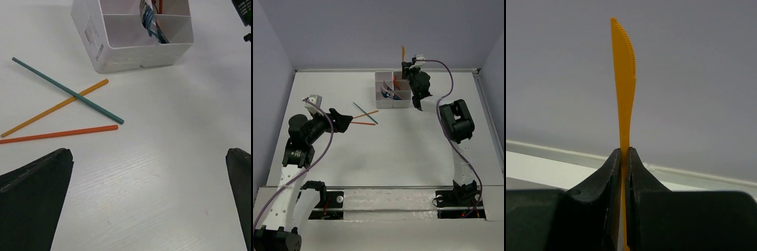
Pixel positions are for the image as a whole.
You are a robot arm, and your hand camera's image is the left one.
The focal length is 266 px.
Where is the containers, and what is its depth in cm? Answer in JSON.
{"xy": [103, 46], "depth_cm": 40.7}
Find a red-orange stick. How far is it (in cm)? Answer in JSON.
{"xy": [48, 135], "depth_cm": 36.9}
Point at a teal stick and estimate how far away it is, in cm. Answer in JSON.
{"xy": [69, 91], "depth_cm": 40.7}
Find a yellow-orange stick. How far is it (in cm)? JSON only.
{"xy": [42, 115], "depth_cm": 37.8}
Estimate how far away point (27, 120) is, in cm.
36.4
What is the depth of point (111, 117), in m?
0.428
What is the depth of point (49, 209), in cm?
12.1
